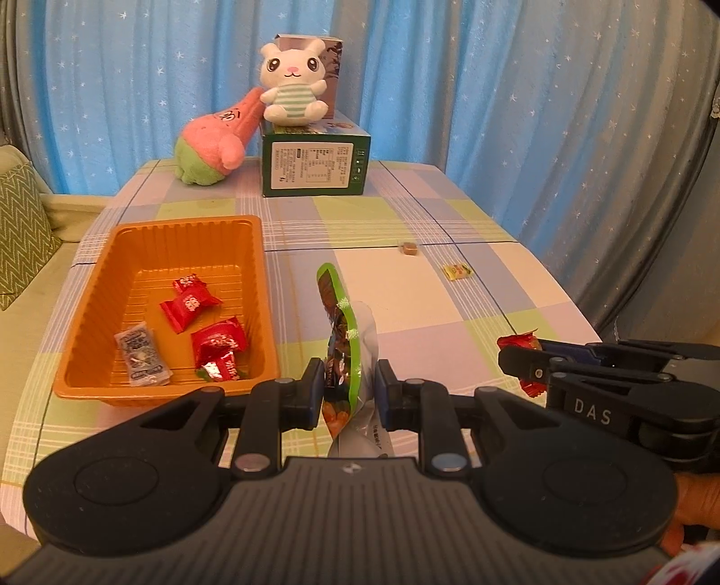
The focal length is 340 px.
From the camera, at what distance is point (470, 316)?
446 mm

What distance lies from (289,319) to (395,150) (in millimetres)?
757

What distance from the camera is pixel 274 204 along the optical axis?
599 millimetres

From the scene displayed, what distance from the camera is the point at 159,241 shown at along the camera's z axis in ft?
1.337

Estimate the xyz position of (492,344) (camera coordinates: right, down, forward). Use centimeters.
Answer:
(18.4, 7.8, 40.9)

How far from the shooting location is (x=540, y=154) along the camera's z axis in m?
0.900

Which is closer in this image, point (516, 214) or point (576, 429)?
point (576, 429)

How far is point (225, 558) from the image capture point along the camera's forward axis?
0.035 meters

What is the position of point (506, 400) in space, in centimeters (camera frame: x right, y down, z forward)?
(4.5, 3.3, 8.6)

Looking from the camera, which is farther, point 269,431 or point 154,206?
point 154,206

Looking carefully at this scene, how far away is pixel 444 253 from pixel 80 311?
0.534 meters

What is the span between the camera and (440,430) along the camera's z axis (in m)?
0.072

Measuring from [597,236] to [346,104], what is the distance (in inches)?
39.33

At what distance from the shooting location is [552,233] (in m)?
1.111

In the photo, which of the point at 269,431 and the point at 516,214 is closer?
the point at 269,431

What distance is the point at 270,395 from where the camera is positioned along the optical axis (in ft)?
0.293

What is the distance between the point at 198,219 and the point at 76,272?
9.00 inches

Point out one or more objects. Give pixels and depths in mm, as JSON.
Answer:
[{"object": "orange tray", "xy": [261, 288], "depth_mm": 339}, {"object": "curtain", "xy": [494, 113], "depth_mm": 855}]
